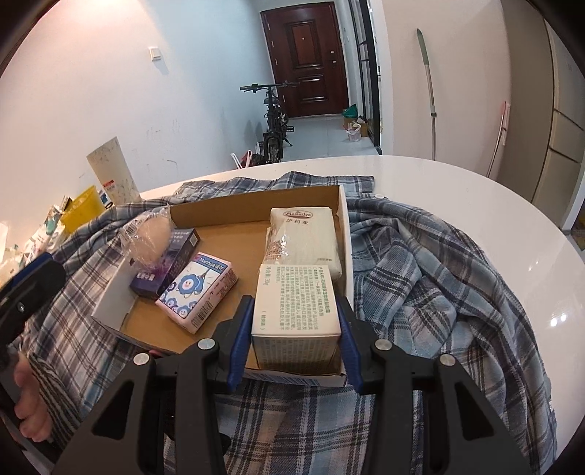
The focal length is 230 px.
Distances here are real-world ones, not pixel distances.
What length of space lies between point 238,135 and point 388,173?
199.0cm

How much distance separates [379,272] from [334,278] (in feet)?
0.169

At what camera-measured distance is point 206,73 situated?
4.205ft

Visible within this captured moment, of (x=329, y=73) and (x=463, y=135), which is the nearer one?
(x=463, y=135)

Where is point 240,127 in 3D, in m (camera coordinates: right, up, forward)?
(-0.509, 1.157, 1.980)

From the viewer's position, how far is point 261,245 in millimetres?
241

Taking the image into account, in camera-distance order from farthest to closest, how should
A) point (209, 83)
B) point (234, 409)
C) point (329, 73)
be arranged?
point (329, 73) > point (209, 83) > point (234, 409)

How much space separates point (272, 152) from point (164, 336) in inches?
67.64

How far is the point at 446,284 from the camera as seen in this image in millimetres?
149

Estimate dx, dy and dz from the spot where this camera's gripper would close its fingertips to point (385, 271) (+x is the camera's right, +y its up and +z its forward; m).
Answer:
(0.075, 0.014, 0.040)

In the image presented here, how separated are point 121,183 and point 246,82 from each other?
2.410 meters

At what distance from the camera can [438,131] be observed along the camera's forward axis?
1.058 metres

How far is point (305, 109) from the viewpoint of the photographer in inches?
135.87

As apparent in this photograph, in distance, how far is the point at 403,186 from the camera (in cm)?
29.8

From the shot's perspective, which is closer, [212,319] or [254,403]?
[254,403]

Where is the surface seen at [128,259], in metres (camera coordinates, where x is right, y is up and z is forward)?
(-0.191, -0.018, 0.214)

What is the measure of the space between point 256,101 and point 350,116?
1.273m

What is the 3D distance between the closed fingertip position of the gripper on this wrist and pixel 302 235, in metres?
0.055

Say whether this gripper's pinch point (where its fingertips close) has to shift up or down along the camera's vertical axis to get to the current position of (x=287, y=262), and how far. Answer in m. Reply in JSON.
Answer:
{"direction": "up", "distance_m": 0.025}

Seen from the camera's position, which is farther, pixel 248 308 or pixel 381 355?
pixel 248 308

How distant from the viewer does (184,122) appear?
3.776 feet

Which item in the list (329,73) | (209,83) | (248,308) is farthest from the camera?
(329,73)

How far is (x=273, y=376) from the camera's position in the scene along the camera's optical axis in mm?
115

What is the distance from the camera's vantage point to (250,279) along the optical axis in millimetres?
210

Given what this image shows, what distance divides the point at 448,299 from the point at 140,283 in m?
0.297

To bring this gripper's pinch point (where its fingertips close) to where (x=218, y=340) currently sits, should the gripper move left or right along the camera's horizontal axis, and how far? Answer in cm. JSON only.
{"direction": "left", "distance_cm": 3.1}

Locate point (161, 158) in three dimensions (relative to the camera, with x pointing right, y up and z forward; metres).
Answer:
(-0.704, 0.462, 1.004)
